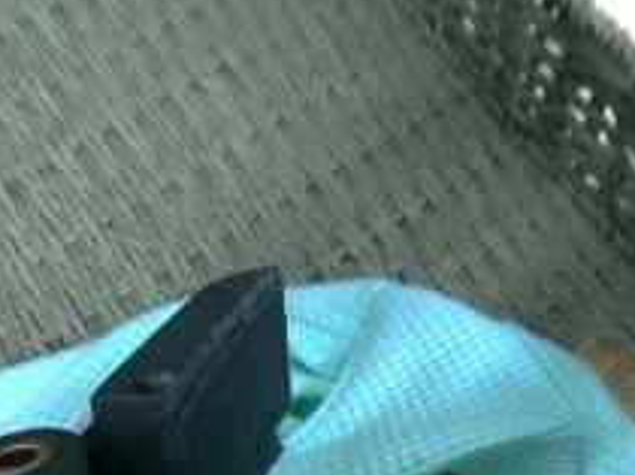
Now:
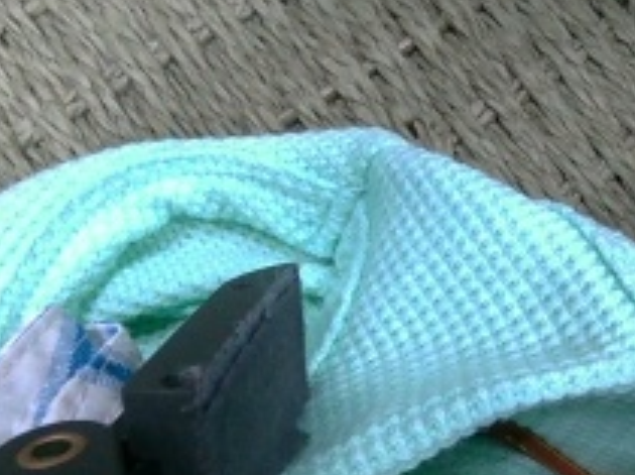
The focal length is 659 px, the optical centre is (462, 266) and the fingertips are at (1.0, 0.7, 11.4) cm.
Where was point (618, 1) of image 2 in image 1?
[551, 179]
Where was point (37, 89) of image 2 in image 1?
[133, 258]
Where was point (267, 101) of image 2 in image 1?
[297, 261]
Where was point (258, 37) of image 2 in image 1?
[291, 216]
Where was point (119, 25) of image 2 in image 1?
[192, 211]
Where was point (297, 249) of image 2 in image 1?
[313, 371]
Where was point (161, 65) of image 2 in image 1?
[221, 238]
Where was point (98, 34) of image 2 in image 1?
[177, 218]
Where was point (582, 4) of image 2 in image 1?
[525, 183]
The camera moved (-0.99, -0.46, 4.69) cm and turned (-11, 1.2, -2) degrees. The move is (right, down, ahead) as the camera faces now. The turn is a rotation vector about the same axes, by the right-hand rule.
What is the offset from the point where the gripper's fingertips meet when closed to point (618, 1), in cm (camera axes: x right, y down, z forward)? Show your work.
Same point in image 1: (551, 179)
Lens distortion: small
Without the rotation = (551, 179) rotated by (11, -1.2, 2) degrees = (546, 49)
Shift in x = 546 - 618 = -72 px
Pixels from centre = 546 - 462 = 84 px
Depth = (focal length * move right - pixels from centre * move ahead) / shift = (659 * (-0.99) - 84 * 4.69) / (-72) = (-652.41 - 393.96) / (-72) = -1046.37 / (-72) = 14.5 cm
Right of the camera = (x - centre x) * depth / focal length = (618 - 462) * 14.5 / 659 = 3.4 cm
Down from the camera = (y - centre y) * depth / focal length = (1 - 266) * 14.5 / 659 = -5.8 cm
Offset = (right, down, depth) - fingertips = (3.4, -5.8, 14.5) - (1.0, 0.7, 11.4) = (2.4, -6.5, 3.1) cm
Between the fingers? no
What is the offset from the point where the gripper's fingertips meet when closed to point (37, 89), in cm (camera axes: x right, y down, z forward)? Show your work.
Same point in image 1: (133, 258)
Lens distortion: small
Without the rotation = (133, 258) rotated by (11, -1.2, 2) degrees = (110, 117)
Shift in x = 110 - 37 = 73 px
Pixels from centre = 110 - 462 = -352 px
Depth = (focal length * move right - pixels from centre * move ahead) / shift = (659 * (-0.99) - (-352) * 4.69) / 73 = (-652.41 - (-1650.88)) / 73 = 998.47 / 73 = 13.7 cm
Right of the camera = (x - centre x) * depth / focal length = (37 - 462) * 13.7 / 659 = -8.8 cm
Down from the camera = (y - centre y) * depth / focal length = (89 - 266) * 13.7 / 659 = -3.7 cm
Offset = (right, down, depth) - fingertips = (-8.8, -3.7, 13.7) - (1.0, 0.7, 11.4) = (-9.8, -4.4, 2.3) cm
Between the fingers? no
